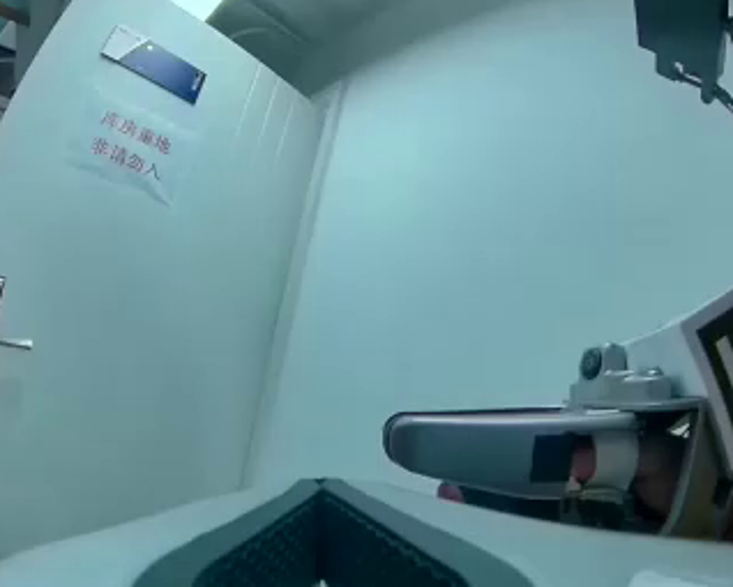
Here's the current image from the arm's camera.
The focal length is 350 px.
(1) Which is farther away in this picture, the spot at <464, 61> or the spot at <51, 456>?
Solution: The spot at <464, 61>.
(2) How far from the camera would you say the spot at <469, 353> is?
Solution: About 0.757 metres.
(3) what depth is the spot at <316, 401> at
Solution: About 0.918 metres.
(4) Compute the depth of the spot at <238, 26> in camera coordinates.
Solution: About 1.325 metres.
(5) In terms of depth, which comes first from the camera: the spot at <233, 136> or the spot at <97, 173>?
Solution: The spot at <97, 173>.
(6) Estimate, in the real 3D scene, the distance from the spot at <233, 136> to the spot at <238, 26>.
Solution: About 0.878 metres.
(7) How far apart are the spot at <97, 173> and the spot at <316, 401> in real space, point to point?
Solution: About 0.813 metres.
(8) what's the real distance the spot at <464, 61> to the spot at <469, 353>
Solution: About 0.874 metres.
